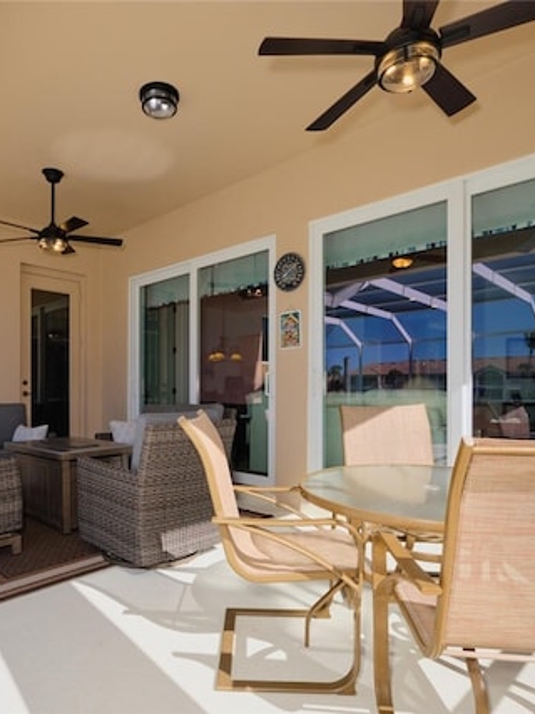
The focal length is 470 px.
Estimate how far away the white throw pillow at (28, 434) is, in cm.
431.6
